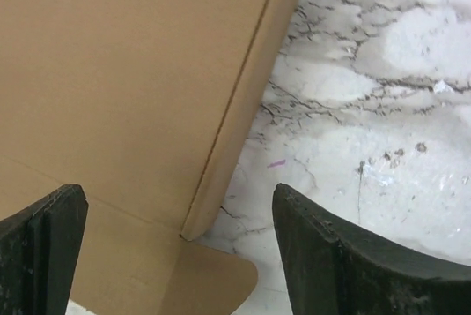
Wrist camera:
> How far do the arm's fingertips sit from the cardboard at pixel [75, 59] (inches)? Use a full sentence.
The separation between the fingertips and the cardboard measures 4.6 inches.
